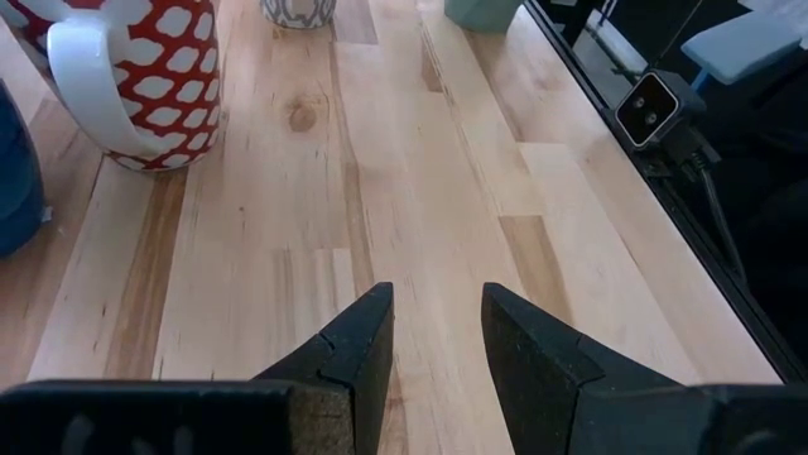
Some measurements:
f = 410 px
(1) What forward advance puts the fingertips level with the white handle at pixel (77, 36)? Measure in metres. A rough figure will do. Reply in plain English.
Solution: In the pointing direction, the distance still to close between the jaws and the white handle at pixel (77, 36) is 0.06 m.
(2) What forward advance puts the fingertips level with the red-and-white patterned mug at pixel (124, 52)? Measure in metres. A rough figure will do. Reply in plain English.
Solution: In the pointing direction, the distance still to close between the jaws and the red-and-white patterned mug at pixel (124, 52) is 0.08 m.
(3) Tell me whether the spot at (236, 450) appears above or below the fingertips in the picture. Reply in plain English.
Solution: The spot at (236, 450) appears below the fingertips in the picture.
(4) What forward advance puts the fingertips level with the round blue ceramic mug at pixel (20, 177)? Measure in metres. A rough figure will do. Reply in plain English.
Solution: In the pointing direction, the distance still to close between the jaws and the round blue ceramic mug at pixel (20, 177) is 0.08 m.
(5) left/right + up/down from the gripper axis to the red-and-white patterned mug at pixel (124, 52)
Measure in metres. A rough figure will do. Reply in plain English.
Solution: To line the gripper up with the red-and-white patterned mug at pixel (124, 52) in its own frame, it should move 0.12 m to the left and 0.07 m up.
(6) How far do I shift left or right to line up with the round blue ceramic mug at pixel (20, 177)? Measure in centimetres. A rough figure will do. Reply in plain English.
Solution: The left-right offset of the round blue ceramic mug at pixel (20, 177) with respect to the end effector is 18 cm to the left.
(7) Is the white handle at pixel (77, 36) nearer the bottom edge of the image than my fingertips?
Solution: Nope.
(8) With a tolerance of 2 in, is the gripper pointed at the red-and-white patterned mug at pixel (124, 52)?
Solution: nope
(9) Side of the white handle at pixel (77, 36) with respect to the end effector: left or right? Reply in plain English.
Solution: The lateral correction needed for the white handle at pixel (77, 36) is to the left.
